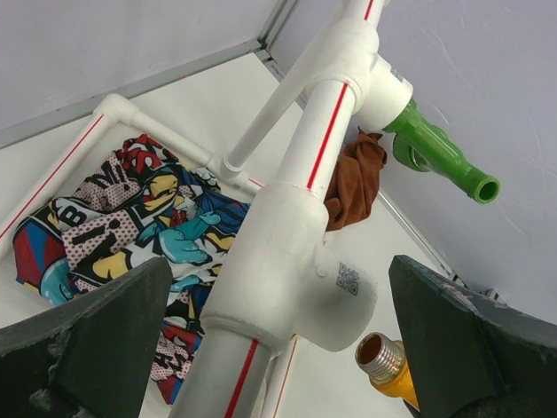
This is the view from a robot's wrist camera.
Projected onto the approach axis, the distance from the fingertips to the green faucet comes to 115 mm.
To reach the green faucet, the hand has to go right.
